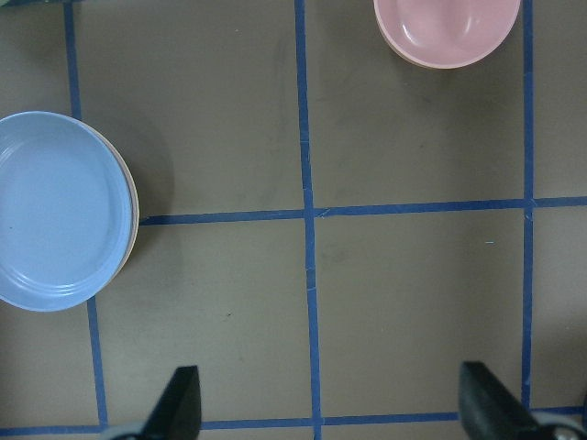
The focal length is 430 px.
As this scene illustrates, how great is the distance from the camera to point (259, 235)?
467 mm

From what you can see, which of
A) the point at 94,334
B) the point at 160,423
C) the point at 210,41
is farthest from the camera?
the point at 94,334

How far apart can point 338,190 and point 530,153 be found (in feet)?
0.69

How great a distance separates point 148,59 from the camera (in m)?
0.45

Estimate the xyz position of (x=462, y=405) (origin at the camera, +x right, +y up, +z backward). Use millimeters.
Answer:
(56, -63, -144)

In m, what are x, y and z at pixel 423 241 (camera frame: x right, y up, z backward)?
(0.139, -0.023, -0.464)

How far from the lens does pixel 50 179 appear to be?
45.7 centimetres

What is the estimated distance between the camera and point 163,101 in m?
0.46

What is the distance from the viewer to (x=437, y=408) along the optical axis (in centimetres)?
48.1

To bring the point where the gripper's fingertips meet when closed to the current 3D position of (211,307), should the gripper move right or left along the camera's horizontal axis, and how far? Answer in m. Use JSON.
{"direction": "left", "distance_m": 0.105}

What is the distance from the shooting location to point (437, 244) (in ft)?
1.52

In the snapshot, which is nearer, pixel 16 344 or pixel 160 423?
pixel 160 423

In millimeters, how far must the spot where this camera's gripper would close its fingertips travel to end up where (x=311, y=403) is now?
357

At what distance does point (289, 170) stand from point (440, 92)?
7.09 inches

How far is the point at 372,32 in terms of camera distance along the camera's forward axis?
1.465 feet

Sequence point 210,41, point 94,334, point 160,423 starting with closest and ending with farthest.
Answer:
point 160,423, point 210,41, point 94,334

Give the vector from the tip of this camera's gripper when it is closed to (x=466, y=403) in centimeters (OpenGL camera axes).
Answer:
(4.5, -0.3, 1.9)

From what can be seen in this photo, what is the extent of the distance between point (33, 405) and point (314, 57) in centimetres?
50.4

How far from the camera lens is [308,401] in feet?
1.58

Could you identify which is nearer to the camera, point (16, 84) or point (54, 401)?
point (16, 84)

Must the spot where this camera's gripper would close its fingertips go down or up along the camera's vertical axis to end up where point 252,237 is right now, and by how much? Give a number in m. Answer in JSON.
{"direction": "up", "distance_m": 0.038}

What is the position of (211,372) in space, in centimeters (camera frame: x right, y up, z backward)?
(-9.5, -17.3, -48.3)

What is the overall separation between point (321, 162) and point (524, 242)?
0.781 ft

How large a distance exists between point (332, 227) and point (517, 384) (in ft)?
0.90

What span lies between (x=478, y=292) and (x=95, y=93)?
46.8cm

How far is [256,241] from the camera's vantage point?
18.42 inches
